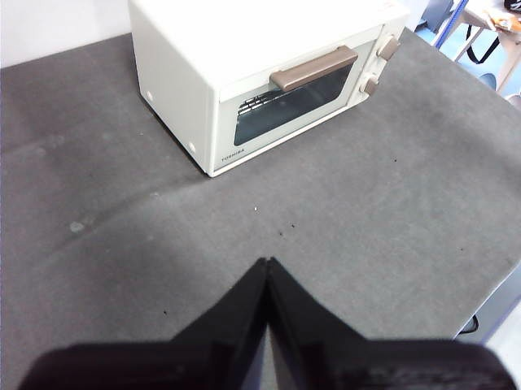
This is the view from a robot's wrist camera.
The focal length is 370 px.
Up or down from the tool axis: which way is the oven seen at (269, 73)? Up
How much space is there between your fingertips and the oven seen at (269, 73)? Approximately 373 mm
